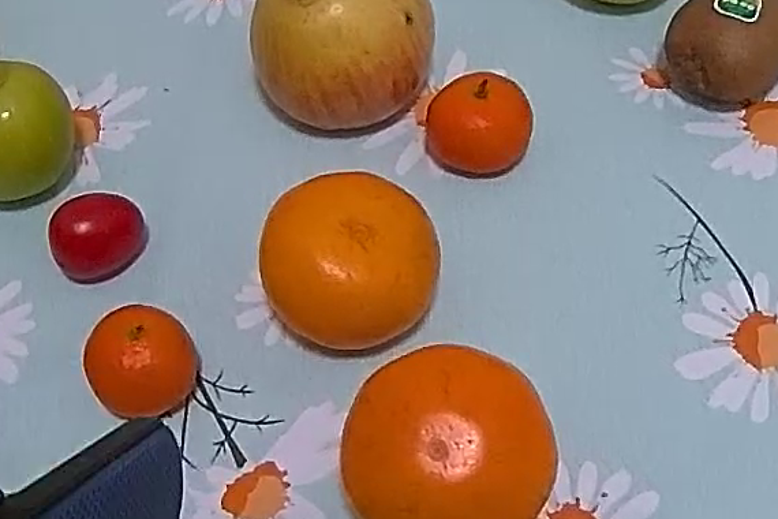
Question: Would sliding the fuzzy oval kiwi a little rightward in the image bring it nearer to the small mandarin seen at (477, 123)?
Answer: no

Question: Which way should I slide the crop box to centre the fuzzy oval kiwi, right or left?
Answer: right

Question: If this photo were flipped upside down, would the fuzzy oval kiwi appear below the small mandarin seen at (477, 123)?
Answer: yes

